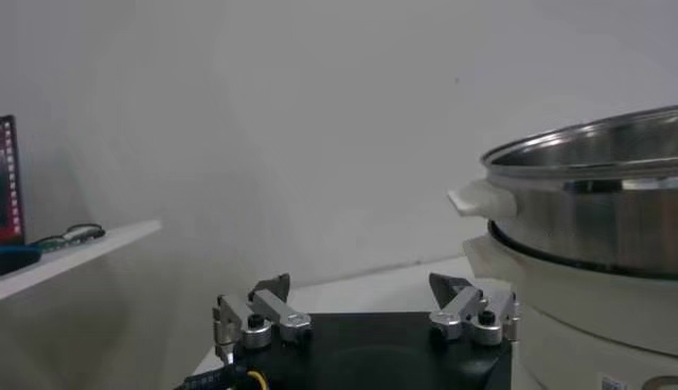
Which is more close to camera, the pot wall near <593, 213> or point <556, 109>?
pot wall near <593, 213>
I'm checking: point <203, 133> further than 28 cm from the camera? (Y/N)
Y
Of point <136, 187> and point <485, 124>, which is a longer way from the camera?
point <136, 187>
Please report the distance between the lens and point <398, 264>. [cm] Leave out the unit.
69.1
